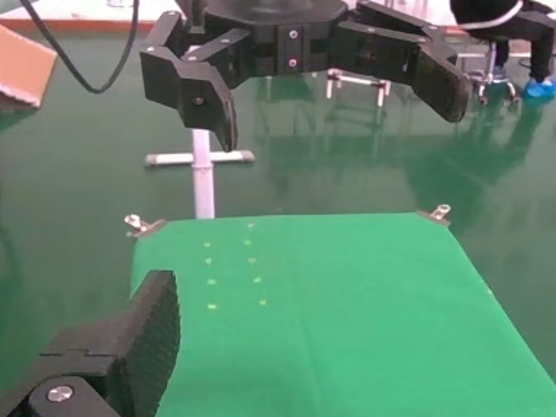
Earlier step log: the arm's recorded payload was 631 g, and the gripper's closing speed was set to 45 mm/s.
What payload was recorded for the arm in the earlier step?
The recorded payload was 631 g.
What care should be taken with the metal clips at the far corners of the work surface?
Avoid knocking them loose.
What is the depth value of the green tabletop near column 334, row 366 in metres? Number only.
0.891
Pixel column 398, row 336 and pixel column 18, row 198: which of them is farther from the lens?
pixel column 18, row 198
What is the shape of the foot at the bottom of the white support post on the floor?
The visible foot is a straight horizontal bar.
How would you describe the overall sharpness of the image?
Somewhat soft and low in detail.
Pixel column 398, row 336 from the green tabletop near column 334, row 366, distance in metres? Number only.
0.118
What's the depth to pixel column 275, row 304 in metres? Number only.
1.021
